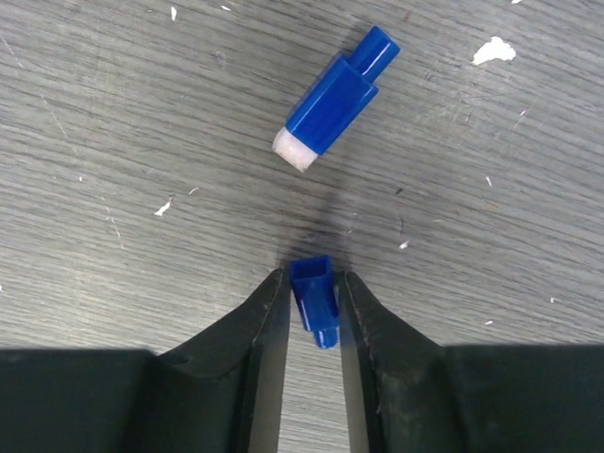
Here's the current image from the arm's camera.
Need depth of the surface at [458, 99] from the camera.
About 11.7 cm.
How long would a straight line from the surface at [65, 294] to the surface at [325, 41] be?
About 12.6 cm.
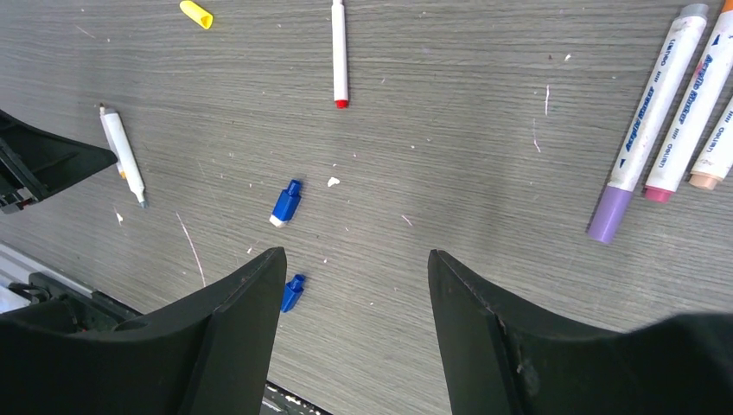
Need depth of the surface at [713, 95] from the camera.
About 17.8 cm.
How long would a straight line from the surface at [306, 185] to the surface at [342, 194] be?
About 3.3 cm.
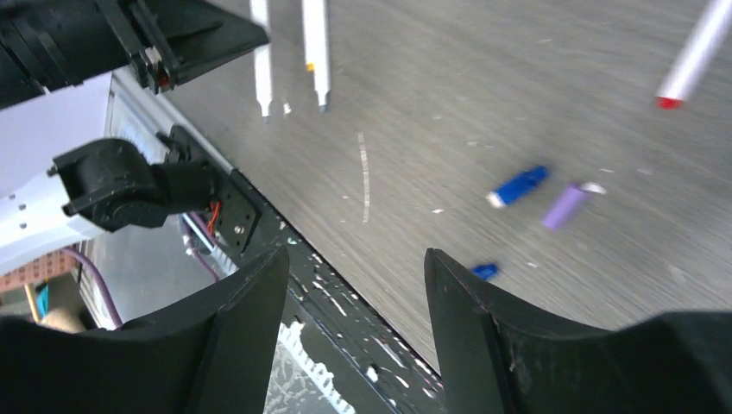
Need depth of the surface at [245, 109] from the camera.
About 41.7 cm.
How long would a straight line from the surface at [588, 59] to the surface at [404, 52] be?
About 12.9 cm.
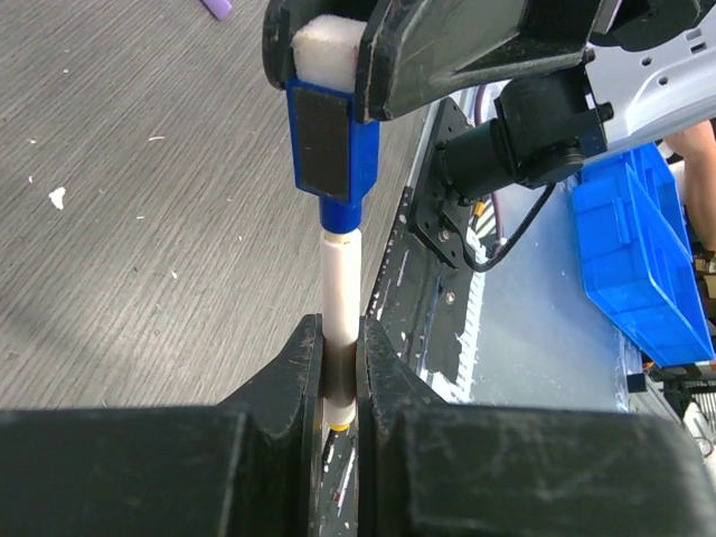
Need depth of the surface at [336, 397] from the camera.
About 12.4 cm.
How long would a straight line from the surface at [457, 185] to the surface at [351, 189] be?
About 37.8 cm.
